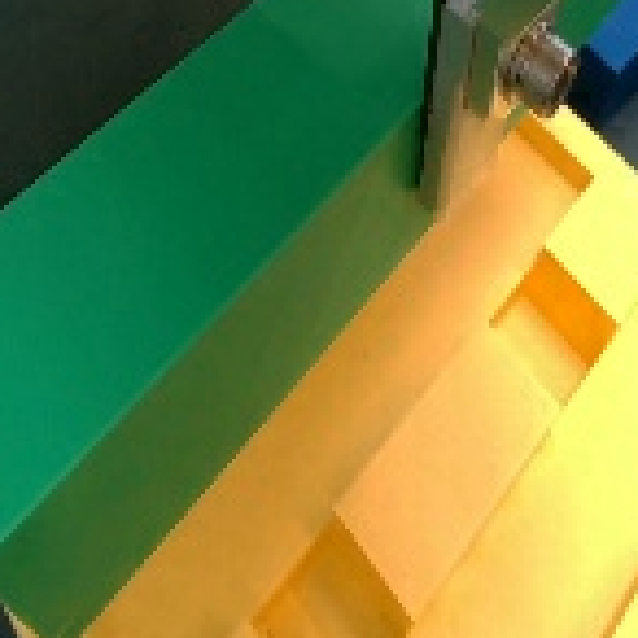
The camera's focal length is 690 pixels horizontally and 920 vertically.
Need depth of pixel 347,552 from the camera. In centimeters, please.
21.6 centimeters
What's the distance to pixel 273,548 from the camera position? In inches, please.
8.3 inches
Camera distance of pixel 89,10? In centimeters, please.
29.9 centimeters
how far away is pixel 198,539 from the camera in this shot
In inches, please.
8.4 inches
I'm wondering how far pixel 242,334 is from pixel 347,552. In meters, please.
0.120 meters
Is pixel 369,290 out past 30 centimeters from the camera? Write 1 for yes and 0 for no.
0
